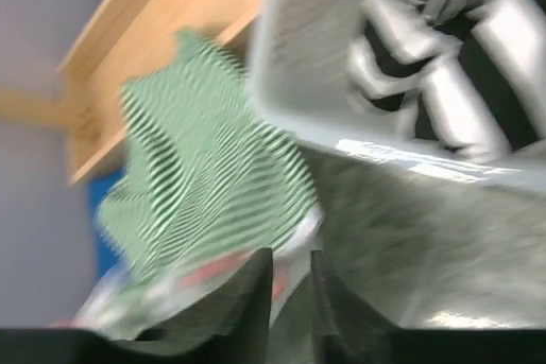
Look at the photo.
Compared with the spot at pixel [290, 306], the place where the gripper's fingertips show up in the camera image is higher.
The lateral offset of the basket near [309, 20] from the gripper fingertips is 0.3 in right.
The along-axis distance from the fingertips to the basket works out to 9.9 in.
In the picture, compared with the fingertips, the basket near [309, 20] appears higher.
